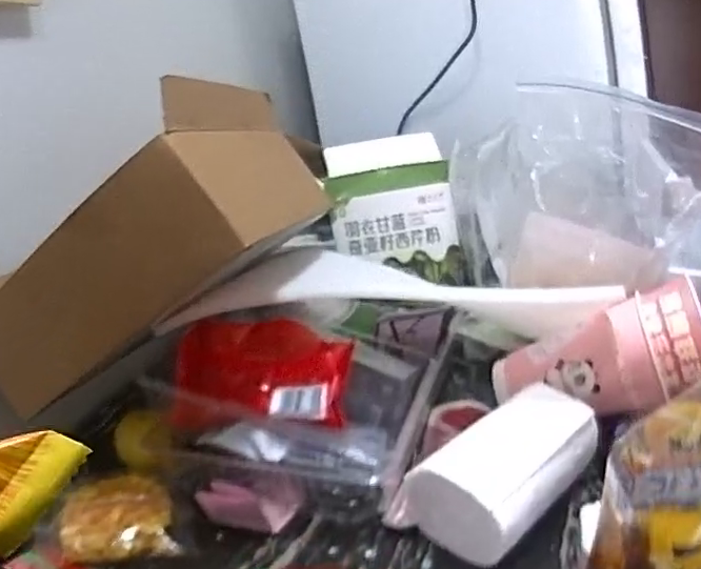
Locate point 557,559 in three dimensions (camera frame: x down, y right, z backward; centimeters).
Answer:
(16.7, 14.1, -37.9)

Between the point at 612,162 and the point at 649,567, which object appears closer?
the point at 649,567

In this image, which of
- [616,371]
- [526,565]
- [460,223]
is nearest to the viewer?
[526,565]

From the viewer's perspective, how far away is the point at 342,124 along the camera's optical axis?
1002 millimetres

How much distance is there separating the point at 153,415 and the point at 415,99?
25.59 inches

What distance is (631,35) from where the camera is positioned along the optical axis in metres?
0.823

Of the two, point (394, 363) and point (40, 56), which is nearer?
point (394, 363)

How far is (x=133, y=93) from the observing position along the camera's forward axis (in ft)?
2.336

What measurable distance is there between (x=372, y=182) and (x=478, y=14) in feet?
1.306

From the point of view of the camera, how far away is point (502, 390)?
0.496m

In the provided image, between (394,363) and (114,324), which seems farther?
(394,363)

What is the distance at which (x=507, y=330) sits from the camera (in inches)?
24.25

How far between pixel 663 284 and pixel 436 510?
247 millimetres

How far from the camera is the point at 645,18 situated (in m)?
3.274

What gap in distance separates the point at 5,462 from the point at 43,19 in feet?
1.989

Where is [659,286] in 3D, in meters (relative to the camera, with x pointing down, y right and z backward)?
(-0.010, 0.236, -0.456)

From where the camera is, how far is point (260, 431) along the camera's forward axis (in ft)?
1.508

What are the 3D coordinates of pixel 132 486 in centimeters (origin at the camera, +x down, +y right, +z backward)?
(14.9, -16.2, -44.7)

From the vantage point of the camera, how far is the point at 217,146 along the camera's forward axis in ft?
1.398

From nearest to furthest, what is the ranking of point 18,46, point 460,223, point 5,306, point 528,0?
1. point 5,306
2. point 18,46
3. point 460,223
4. point 528,0

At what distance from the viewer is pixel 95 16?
2.138 ft

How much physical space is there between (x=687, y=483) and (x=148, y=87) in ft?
2.331

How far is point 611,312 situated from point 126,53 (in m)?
0.584
